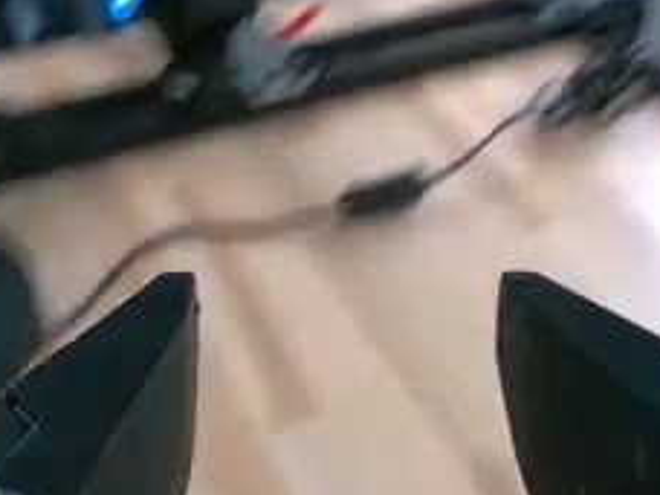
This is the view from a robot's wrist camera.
Depth of the spot at pixel column 50, row 348 from the viewer? Measure in centimeters. Roughly is fine. Answer: It's about 58 centimeters away.
Find the distance between the spot at pixel column 591, row 30 and the camera. Measure in centimeters. Roughly is fine. Answer: 85 centimeters or so.
Estimate depth: the spot at pixel column 172, row 424. Measure in centimeters. Roughly is fine. Answer: 9 centimeters or so.
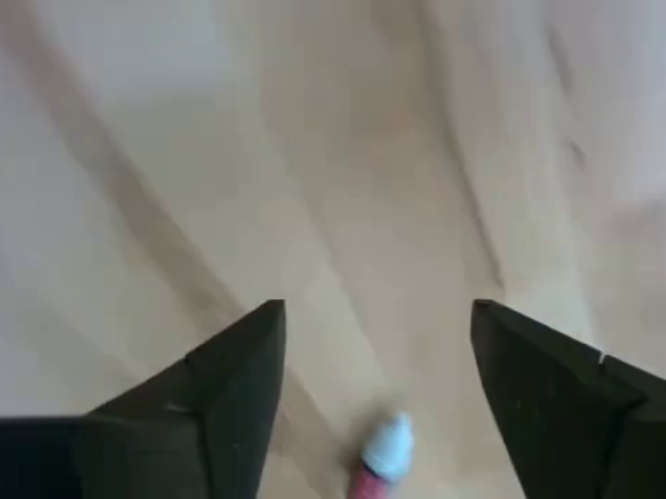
Depth of the spot at pixel column 18, row 82 from the viewer? Measure in centimeters. Roughly is fine. Answer: It's about 13 centimeters away.
Find the distance between the spot at pixel column 391, row 287 and the camera. Measure in centimeters. Roughly is fine. Answer: 17 centimeters or so.
Estimate depth: the spot at pixel column 577, row 394. Measure in centimeters. Roughly is fine. Answer: 7 centimeters or so.
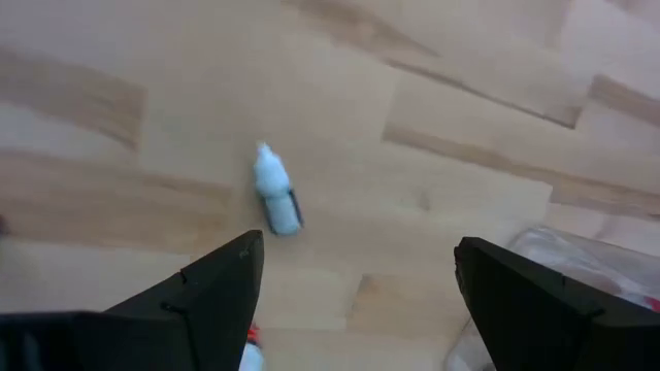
Depth of the spot at pixel column 289, row 47 from the viewer? Measure in centimeters. Roughly is fine. Answer: It's about 18 centimeters away.
Find the distance between the spot at pixel column 141, row 74 and the camera. Measure in centimeters. Roughly is fine. Answer: 16 centimeters or so.
Estimate depth: the spot at pixel column 192, row 24. Measure in centimeters. Roughly is fine. Answer: 16 centimeters or so.
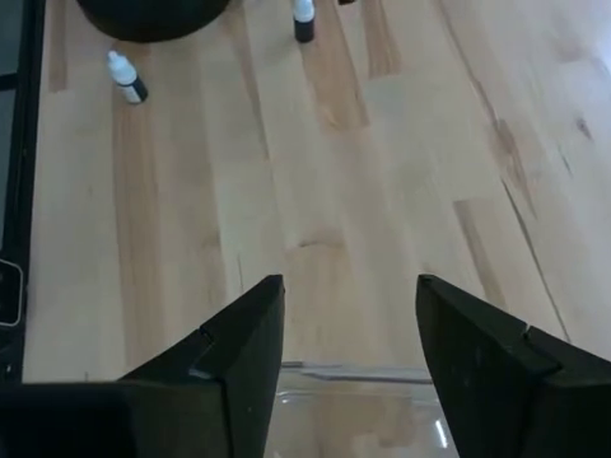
Depth of the spot at pixel column 183, row 289 from the viewer? Measure in centimeters. Roughly is fine. Answer: It's about 29 centimeters away.
Find the distance between the spot at pixel column 208, row 154 and the camera. Measure in centimeters. Roughly is fine. Answer: 33 centimeters or so.
Estimate depth: the spot at pixel column 50, row 295. Measure in centimeters. Roughly is fine. Answer: 30 centimeters or so.
